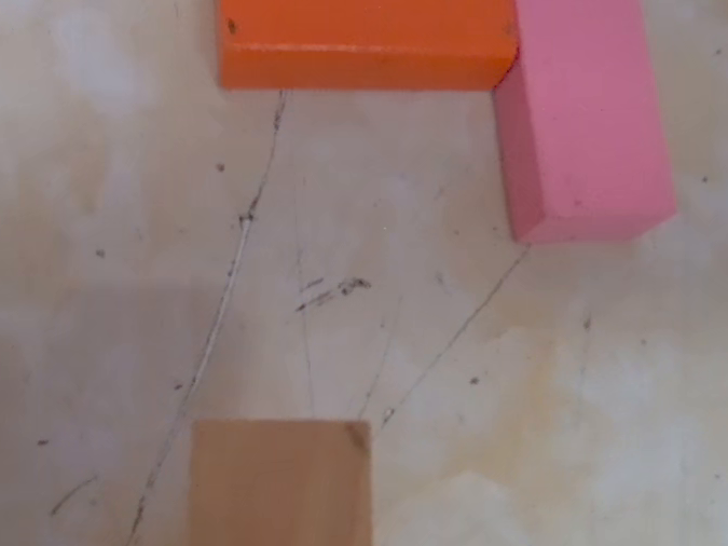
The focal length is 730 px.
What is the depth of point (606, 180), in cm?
14.5
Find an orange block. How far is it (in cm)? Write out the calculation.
Pixel: (349, 0)
Edges: (217, 0), (514, 2)
Size in pixels = √((514 − 217)² + (2 − 0)²) = 297 px
Physical size ≈ 6.1 cm
Distance from the camera = focal length × physical size ÷ size in pixels = 730 × 6.1 ÷ 297 = 15.0 cm
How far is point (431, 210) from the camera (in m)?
0.155
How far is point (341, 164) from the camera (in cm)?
15.4
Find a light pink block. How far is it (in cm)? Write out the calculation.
Pixel: (579, 112)
Edges: (494, 95), (652, 73)
Size in pixels = √((652 − 494)² + (95 − 73)²) = 160 px
Physical size ≈ 3.2 cm
Distance from the camera = focal length × physical size ÷ size in pixels = 730 × 3.2 ÷ 160 = 14.6 cm
